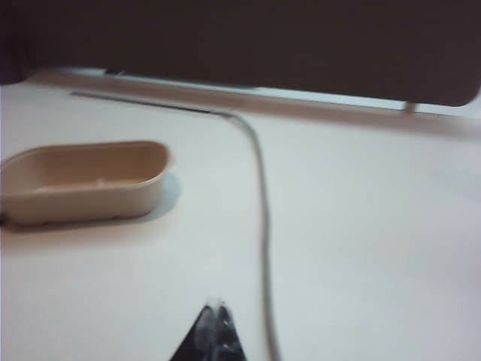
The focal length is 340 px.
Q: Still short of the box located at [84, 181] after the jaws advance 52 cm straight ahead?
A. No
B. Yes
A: A
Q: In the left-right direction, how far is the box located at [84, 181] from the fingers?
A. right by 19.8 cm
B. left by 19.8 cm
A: B
